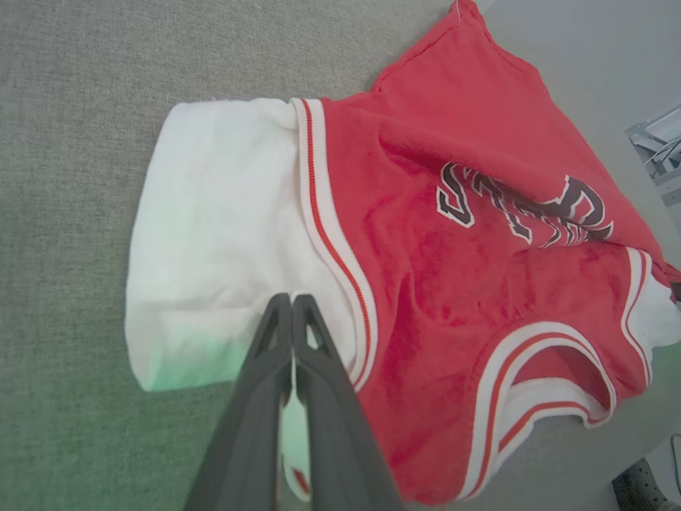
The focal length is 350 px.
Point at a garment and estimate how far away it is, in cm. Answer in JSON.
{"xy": [416, 201], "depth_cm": 17.0}
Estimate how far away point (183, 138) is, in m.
0.13
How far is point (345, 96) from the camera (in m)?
0.19
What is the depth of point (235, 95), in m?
0.16
